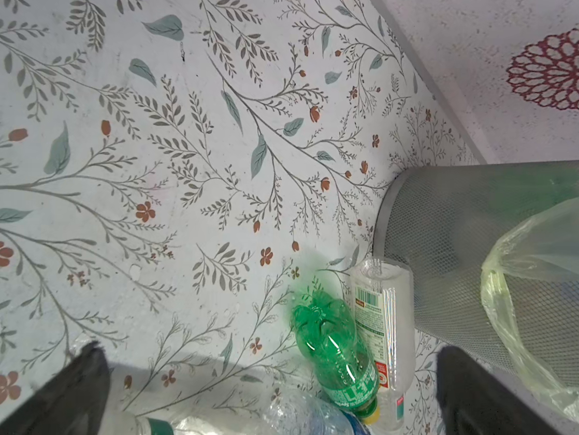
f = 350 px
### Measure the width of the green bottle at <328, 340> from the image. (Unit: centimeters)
5 cm

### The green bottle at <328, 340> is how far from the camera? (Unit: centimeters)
33 cm

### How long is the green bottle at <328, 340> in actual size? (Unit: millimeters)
156 mm

